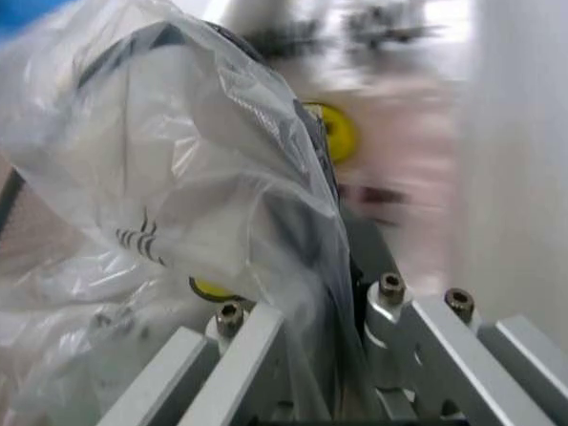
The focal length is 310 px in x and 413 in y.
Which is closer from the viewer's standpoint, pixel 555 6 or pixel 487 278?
pixel 555 6

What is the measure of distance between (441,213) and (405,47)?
0.433 ft

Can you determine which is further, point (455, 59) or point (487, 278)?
point (487, 278)

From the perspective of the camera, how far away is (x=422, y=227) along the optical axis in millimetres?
340

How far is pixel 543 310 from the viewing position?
368 millimetres

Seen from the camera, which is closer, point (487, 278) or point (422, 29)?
point (422, 29)

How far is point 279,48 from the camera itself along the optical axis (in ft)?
1.274

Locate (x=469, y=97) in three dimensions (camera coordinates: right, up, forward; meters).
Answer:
(0.174, 0.081, 0.291)

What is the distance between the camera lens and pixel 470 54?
0.917ft

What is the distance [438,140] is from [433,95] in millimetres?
34

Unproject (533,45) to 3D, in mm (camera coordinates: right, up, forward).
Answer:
(251, 126, 312)

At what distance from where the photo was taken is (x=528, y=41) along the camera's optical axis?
0.312 meters

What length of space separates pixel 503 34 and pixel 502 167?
0.347 feet

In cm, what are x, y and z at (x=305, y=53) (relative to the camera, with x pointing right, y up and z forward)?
(2.5, 14.1, 36.9)

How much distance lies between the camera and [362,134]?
35.2 centimetres

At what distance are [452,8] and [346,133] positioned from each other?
0.134 m

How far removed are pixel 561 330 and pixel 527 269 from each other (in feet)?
0.224

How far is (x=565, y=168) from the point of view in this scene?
12.82 inches

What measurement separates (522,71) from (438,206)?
13.5cm

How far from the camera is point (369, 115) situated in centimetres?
34.1

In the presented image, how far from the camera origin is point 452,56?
0.934 ft
